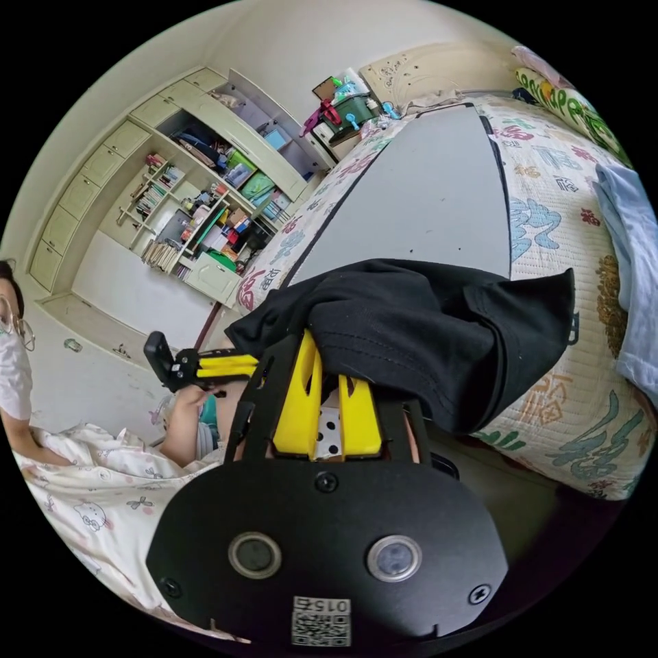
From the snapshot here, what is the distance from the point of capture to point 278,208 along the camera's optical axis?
8.873 ft

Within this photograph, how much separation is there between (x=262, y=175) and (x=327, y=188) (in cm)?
232.3

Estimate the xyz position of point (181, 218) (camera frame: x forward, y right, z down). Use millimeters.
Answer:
(2102, -2193, -1732)

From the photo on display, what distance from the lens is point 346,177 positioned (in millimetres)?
829

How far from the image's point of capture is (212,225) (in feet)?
7.29

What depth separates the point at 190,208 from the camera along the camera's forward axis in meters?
2.11

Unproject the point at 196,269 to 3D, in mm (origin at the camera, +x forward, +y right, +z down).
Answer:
(2224, -1819, -908)

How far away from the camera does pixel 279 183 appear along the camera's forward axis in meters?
2.43

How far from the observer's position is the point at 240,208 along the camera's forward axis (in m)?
2.39

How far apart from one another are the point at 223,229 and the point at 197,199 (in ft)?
2.22

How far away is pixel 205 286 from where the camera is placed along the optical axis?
2386 mm

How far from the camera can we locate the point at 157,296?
245.2cm

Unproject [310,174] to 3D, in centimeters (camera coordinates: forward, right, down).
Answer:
(291.3, -34.2, -300.3)

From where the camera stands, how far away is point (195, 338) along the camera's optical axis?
3.13m

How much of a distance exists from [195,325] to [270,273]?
319.3 cm
